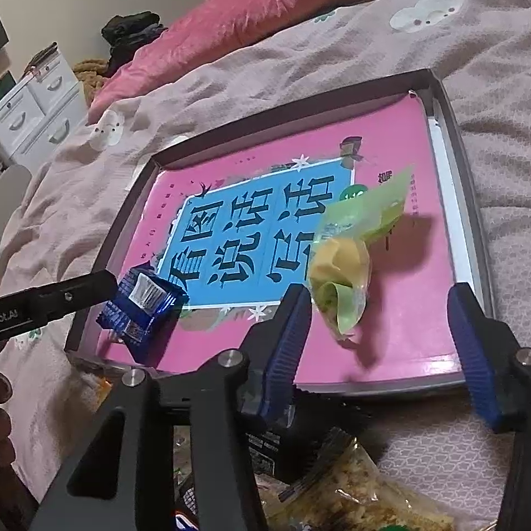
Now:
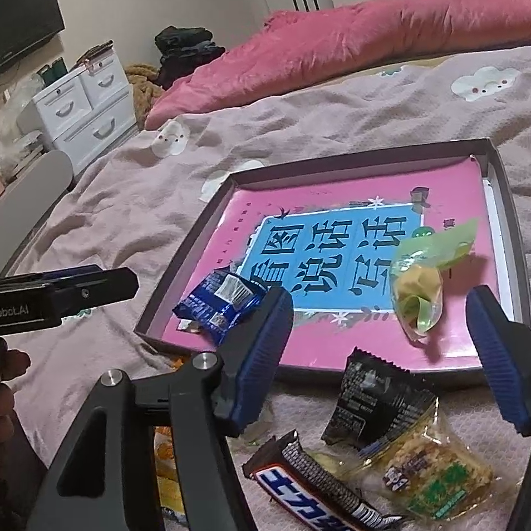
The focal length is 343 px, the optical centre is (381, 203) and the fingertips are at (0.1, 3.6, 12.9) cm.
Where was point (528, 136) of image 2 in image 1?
[481, 62]
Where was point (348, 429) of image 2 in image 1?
[260, 467]
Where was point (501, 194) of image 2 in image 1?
[449, 134]
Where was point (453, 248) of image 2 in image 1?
[383, 210]
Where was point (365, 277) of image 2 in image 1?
[285, 258]
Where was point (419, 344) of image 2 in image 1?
[349, 344]
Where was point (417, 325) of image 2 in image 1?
[337, 322]
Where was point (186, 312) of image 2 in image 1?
[106, 322]
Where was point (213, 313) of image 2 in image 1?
[127, 321]
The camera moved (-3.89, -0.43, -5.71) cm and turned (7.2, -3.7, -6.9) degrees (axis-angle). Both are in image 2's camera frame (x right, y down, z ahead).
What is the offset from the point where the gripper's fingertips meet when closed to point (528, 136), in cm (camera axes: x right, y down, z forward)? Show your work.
Match in image 1: (481, 62)
Lens distortion: too large to triangulate
Depth ≈ 32.4 cm
Right of the camera ≈ 15.1 cm
Down from the camera ≈ -6.9 cm
From the fingertips = (right, down, depth) - fingertips = (15.1, -6.9, 32.4) - (0.1, 3.6, 12.9) = (15.0, -10.5, 19.5) cm
Between the fingers? no
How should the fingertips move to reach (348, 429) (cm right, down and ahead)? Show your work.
Match in image 1: (260, 467)
Lens distortion: too large to triangulate
Depth ≈ 14.8 cm
Right of the camera ≈ -1.7 cm
Down from the camera ≈ 11.7 cm
From the fingertips = (right, down, depth) - fingertips = (-1.7, 11.7, 14.8) - (0.1, 3.6, 12.9) = (-1.8, 8.1, 1.9) cm
Between the fingers? no
